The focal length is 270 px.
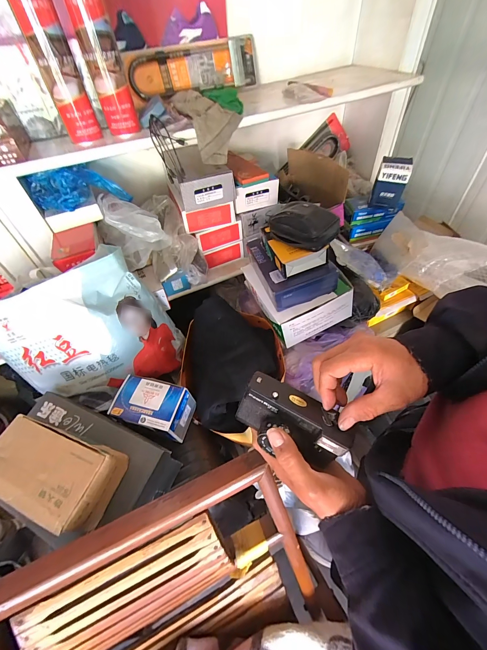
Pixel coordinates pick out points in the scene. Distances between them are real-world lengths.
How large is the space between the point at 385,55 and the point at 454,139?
1.019 feet

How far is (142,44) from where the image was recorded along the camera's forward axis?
58.6cm

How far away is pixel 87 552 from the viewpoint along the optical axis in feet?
1.102

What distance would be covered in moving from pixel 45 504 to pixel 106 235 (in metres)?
0.571

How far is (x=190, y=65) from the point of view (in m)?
0.619

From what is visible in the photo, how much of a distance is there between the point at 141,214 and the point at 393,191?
654mm

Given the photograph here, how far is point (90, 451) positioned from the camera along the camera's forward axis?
417 mm

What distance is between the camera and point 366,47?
0.660 m

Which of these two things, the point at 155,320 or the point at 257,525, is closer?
the point at 257,525

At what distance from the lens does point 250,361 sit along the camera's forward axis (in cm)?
61.6

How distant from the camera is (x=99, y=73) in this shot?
1.528 ft

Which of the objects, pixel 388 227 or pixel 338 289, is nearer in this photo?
pixel 338 289

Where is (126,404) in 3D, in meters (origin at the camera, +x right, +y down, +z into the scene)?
(-0.228, 0.155, 0.534)

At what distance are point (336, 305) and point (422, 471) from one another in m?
0.400

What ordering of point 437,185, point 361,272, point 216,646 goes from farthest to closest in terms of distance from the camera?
point 437,185, point 361,272, point 216,646

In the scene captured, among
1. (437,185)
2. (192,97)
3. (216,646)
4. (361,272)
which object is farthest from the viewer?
(437,185)

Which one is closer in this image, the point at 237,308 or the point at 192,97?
the point at 192,97

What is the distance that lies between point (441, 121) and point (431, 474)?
0.899 m

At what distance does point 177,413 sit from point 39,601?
280mm

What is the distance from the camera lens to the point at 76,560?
0.332m

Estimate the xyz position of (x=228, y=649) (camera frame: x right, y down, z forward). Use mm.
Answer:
(-24, 526, 446)

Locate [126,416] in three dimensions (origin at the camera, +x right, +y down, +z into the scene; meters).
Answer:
(-0.224, 0.175, 0.525)

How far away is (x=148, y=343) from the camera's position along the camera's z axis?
0.608m
